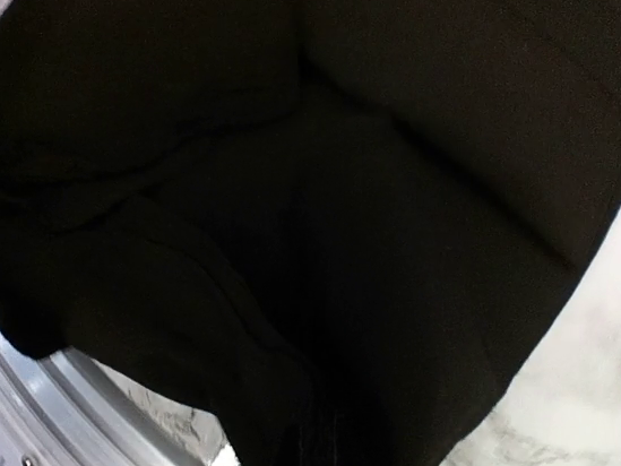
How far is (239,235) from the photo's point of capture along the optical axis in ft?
0.433

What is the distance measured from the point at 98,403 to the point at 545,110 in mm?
216

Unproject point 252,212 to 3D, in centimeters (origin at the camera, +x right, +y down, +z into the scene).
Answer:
(-2.0, -0.7, 13.3)

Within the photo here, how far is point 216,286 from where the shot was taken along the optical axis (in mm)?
128

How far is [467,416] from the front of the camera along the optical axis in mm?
114

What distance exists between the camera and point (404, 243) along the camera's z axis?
0.388 feet

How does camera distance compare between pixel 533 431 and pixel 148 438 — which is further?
pixel 148 438

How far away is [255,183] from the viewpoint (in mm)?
135

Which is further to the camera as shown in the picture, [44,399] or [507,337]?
[44,399]

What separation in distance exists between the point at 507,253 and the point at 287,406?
87 mm

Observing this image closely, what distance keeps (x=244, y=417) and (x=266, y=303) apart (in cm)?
4.0

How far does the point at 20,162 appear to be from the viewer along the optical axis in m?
0.135

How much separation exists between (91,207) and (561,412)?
0.198 m

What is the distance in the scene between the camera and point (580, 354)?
116 millimetres

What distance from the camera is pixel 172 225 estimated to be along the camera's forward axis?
135 mm

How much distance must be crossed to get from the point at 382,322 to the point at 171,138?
99mm

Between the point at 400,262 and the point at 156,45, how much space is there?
0.392 ft

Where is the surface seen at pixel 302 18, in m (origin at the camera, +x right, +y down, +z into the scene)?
(-0.002, -0.081, 0.132)

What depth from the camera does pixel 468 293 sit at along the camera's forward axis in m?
0.117

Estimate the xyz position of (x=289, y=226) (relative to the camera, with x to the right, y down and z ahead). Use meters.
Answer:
(-0.007, -0.002, 0.130)
